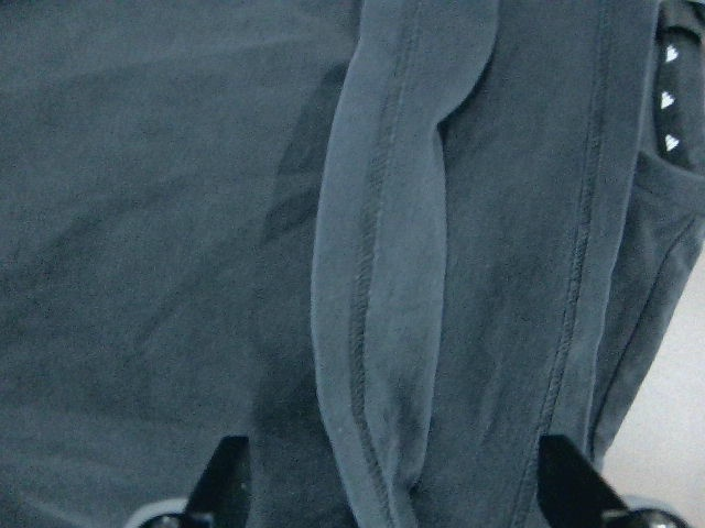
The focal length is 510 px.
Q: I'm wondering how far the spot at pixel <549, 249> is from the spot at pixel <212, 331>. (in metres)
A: 0.128
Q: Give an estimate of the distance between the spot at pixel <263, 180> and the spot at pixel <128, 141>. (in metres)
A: 0.053
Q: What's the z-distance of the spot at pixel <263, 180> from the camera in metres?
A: 0.192
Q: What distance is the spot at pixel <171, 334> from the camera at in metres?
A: 0.181
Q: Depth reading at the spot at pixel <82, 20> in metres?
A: 0.196
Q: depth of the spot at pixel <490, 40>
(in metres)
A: 0.197
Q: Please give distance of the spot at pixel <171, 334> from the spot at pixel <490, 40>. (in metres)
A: 0.163
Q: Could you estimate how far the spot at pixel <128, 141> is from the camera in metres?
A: 0.190
